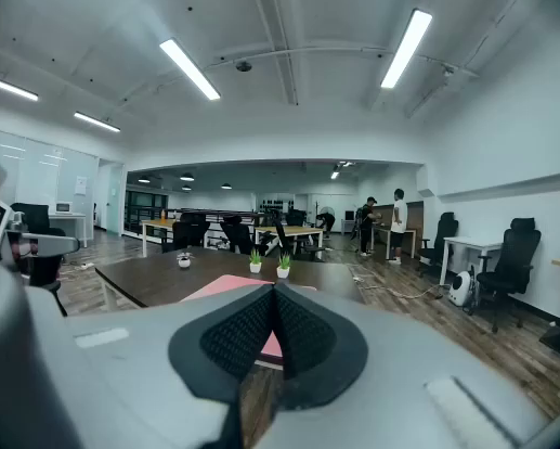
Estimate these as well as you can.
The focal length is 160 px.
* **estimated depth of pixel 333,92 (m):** 2.43
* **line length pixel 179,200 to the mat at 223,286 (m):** 5.70
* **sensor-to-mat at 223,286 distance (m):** 0.65
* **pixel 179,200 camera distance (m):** 5.14
